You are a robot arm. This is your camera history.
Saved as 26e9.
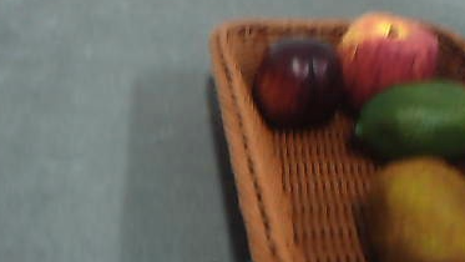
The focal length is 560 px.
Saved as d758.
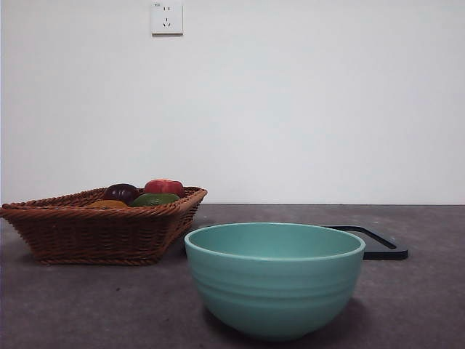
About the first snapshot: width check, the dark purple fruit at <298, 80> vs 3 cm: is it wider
Yes
